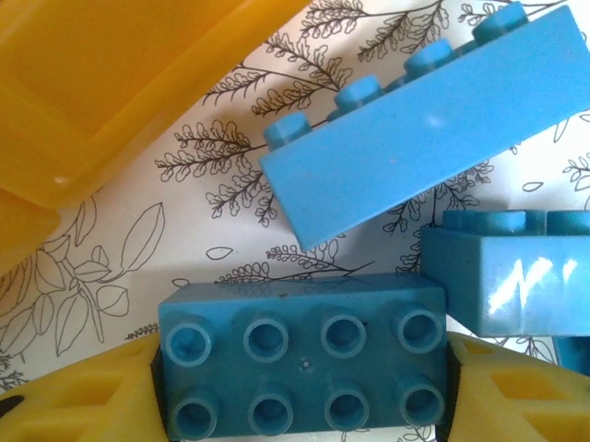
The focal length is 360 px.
<question>In the actual world, the point at [442, 416] is how far from the point located at [300, 355] in cm?</question>
<answer>around 3.5 centimeters</answer>
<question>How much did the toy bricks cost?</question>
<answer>The photo can't show what the bricks cost, so I can't tell.</answer>
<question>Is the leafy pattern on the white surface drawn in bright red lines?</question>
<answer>No, the leafy pattern is drawn in dark lines, not bright red ones.</answer>
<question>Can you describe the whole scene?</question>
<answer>Several blue studded toy bricks lie on a white surface printed with dark outlines of leaves and branches. Yellow gripper fingers reach in from the bottom on either side of one brick, and part of an orange-yellow plastic object fills the upper left corner.</answer>
<question>Estimate, in the real 3D scene, the distance from the point at [372, 82] to the point located at [120, 267]. Measure in cm.</question>
<answer>around 7.9 centimeters</answer>
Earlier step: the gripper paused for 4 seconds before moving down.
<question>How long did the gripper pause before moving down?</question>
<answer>4 seconds</answer>
